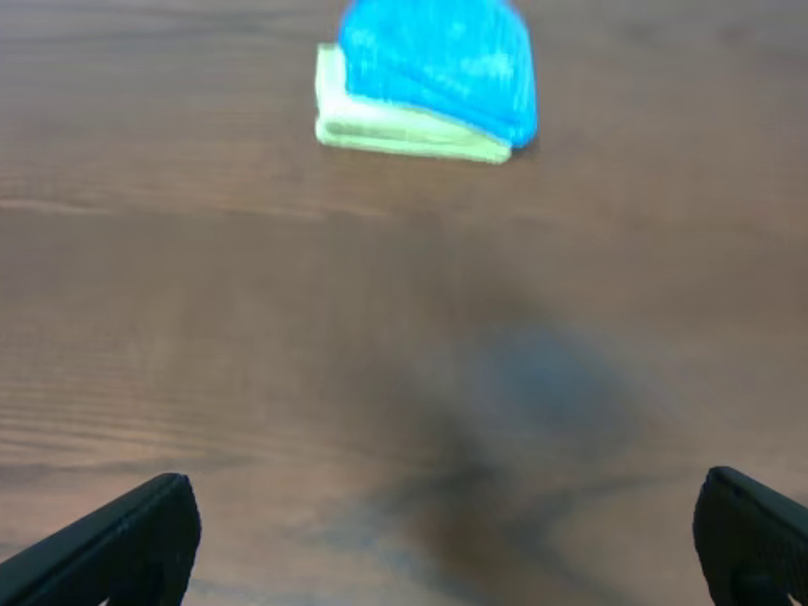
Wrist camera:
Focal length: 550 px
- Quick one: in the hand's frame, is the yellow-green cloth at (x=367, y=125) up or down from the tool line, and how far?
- Up: 1.2 centimeters.
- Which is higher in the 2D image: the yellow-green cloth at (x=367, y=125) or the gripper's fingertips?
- The yellow-green cloth at (x=367, y=125).
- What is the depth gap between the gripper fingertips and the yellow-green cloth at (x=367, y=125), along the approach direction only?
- 35.8 centimeters.
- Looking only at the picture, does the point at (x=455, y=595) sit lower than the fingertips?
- Yes.
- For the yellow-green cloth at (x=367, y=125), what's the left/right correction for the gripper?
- Left: 5.2 centimeters.
